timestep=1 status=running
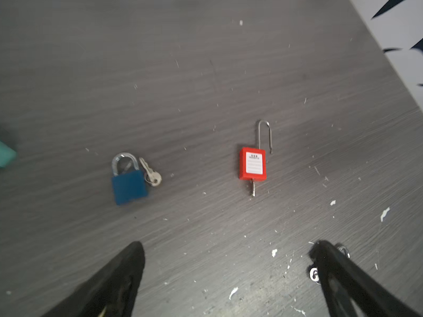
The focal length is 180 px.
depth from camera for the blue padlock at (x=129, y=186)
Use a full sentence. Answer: The depth of the blue padlock at (x=129, y=186) is 9.6 inches.
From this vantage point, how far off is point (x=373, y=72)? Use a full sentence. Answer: The z-distance from the camera to point (x=373, y=72) is 16.0 inches.
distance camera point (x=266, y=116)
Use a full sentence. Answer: Seen from the camera, point (x=266, y=116) lies at a depth of 12.7 inches.
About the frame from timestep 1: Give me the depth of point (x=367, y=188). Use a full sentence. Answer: Point (x=367, y=188) has a depth from the camera of 12.3 inches.
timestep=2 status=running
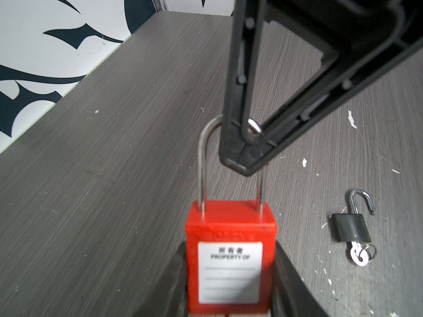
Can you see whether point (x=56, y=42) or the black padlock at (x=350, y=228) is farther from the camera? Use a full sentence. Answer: When point (x=56, y=42) and the black padlock at (x=350, y=228) are compared by camera distance, the farther is point (x=56, y=42).
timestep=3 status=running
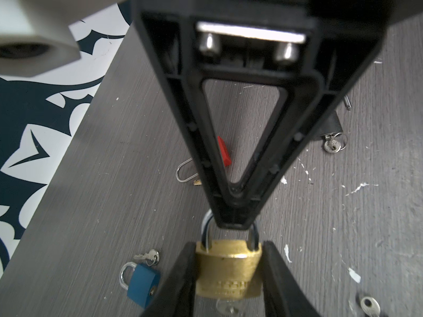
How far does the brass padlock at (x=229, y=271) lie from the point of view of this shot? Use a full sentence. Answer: The range from the camera to the brass padlock at (x=229, y=271) is 3.5 inches.
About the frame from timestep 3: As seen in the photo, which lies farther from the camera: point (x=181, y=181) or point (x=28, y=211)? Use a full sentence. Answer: In terms of distance to the camera, between point (x=181, y=181) and point (x=28, y=211) the larger belongs to point (x=28, y=211).
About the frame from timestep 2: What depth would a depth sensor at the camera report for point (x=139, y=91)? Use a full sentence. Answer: Looking through the camera, point (x=139, y=91) is about 15.1 inches away.
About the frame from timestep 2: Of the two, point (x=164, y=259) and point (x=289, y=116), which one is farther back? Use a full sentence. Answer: Of the pair point (x=164, y=259) and point (x=289, y=116), the one farther out is point (x=164, y=259).
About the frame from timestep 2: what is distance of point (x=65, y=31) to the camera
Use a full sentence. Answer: The picture puts point (x=65, y=31) at a depth of 16.6 inches.
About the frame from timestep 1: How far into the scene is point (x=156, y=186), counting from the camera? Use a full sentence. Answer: Point (x=156, y=186) appears at a camera distance of 10.3 inches.
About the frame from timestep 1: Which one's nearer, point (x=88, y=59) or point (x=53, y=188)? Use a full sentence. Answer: Of the two, point (x=88, y=59) and point (x=53, y=188), the one nearest the camera is point (x=53, y=188).
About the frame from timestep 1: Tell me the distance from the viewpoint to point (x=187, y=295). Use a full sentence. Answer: Looking through the camera, point (x=187, y=295) is about 9.2 inches away.
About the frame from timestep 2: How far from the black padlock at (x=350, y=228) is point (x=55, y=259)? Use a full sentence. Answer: Point (x=55, y=259) and the black padlock at (x=350, y=228) sit about 13.9 inches from each other.
